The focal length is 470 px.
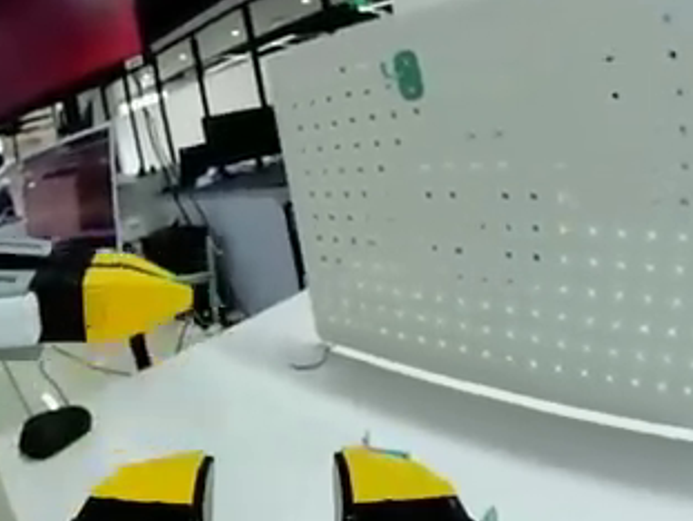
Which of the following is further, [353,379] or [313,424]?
[353,379]

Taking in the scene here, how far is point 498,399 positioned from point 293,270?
2.059 m

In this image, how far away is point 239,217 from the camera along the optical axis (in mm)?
2564

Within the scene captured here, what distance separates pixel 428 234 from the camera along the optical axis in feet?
1.469

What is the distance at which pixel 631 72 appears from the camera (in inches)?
10.77

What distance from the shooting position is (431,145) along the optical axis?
1.347ft

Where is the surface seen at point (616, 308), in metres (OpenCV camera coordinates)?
(0.223, 0.041, 0.342)

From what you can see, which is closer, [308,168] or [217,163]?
[308,168]

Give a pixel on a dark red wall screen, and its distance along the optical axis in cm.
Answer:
(32, 7), 55.8 cm

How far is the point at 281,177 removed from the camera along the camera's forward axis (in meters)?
2.679

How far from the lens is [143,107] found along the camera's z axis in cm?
516.0

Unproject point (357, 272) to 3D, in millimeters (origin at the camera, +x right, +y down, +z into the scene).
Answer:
(13, 14, 529)

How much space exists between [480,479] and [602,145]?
276 mm

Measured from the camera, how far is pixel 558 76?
1.028 feet

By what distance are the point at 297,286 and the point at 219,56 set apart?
3.511 m

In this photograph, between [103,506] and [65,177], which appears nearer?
[103,506]

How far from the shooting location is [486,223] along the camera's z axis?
402 mm

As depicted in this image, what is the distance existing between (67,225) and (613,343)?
0.880m
